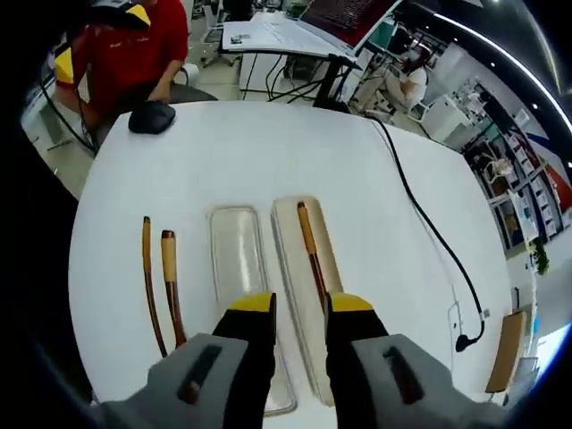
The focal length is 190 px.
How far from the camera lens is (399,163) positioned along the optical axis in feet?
1.096

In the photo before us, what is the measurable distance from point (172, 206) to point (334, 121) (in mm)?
323

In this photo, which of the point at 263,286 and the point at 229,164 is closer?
the point at 263,286

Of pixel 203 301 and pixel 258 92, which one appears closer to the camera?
pixel 203 301

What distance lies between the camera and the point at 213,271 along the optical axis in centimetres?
16.9

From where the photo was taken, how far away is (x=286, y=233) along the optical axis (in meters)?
0.202

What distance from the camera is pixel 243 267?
0.179m

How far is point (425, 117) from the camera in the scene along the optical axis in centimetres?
233.2

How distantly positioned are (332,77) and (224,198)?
52.3cm

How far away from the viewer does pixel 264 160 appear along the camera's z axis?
9.86 inches

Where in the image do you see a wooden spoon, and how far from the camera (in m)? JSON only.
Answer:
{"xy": [169, 281], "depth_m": 0.145}

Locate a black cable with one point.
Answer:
(429,222)

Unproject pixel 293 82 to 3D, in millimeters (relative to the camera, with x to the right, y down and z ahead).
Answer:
(-23, -1473, 1831)

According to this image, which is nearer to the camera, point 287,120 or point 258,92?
point 287,120

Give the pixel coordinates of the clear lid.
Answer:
(234, 255)

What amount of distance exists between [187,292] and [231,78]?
2265 millimetres

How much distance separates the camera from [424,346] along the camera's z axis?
17.7 cm

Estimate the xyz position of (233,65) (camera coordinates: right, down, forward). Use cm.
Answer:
(-81.5, -190.5, 185.9)

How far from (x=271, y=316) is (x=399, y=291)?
0.205 m

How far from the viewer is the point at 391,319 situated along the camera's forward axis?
7.47 inches
